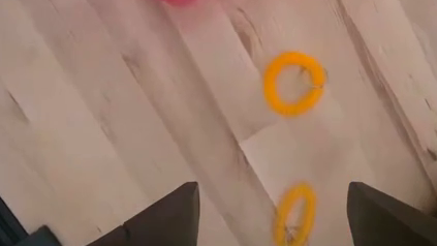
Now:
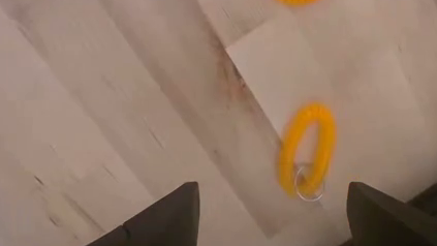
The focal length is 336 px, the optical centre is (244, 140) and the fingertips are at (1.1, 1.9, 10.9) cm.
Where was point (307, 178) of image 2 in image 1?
[295, 238]
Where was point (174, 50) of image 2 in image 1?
[203, 144]
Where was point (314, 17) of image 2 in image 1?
[302, 123]
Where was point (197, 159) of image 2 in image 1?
[214, 220]
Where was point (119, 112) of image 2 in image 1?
[160, 184]
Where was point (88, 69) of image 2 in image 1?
[142, 154]
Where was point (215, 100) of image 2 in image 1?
[228, 179]
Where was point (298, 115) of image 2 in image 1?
[289, 190]
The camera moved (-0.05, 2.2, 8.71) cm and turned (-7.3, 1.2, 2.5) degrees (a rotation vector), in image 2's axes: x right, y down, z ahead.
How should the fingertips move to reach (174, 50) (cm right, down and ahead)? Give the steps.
Same point in image 1: (203, 144)
Lens distortion: small
Without the rotation = (203, 144) rotated by (7.3, -1.2, -2.5) degrees = (195, 103)
Parallax in y = 103 − 50 = 53 px
Pixels from centre = 103 − 140 = -37 px
Depth = (focal length × move down − pixels from centre × move ahead) ÷ parallax = (336 × 2.2 − (-37) × 8.71) ÷ 53 = (739.2 − (-322.27)) ÷ 53 = 1061.47 ÷ 53 = 20.0 cm
Right of the camera = (x − centre x) × depth ÷ focal length = (174 − 244) × 20.0 ÷ 336 = -4.2 cm
Down from the camera = (y − centre y) × depth ÷ focal length = (50 − 140) × 20.0 ÷ 336 = -5.4 cm
From the fingertips = (right, down, depth) − fingertips = (-4.2, -5.4, 20.0) − (1.1, 1.9, 10.9) = (-5.3, -7.3, 9.1) cm
Is that point where the fingertips would close? no
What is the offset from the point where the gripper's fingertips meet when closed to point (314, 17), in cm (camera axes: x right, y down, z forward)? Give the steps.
Same point in image 1: (302, 123)
Lens distortion: small
Without the rotation = (302, 123) rotated by (7.3, -1.2, -2.5) degrees = (294, 77)
Parallax in y = 77 − 17 = 60 px
Pixels from centre = 77 − 140 = -63 px
Depth = (focal length × move down − pixels from centre × move ahead) ÷ parallax = (336 × 2.2 − (-63) × 8.71) ÷ 60 = (739.2 − (-548.73)) ÷ 60 = 1287.93 ÷ 60 = 21.5 cm
Right of the camera = (x − centre x) × depth ÷ focal length = (314 − 244) × 21.5 ÷ 336 = 4.5 cm
Down from the camera = (y − centre y) × depth ÷ focal length = (17 − 140) × 21.5 ÷ 336 = -7.9 cm
From the fingertips = (right, down, depth) − fingertips = (4.5, -7.9, 21.5) − (1.1, 1.9, 10.9) = (3.4, -9.8, 10.6) cm
Is that point where the fingertips would close? no
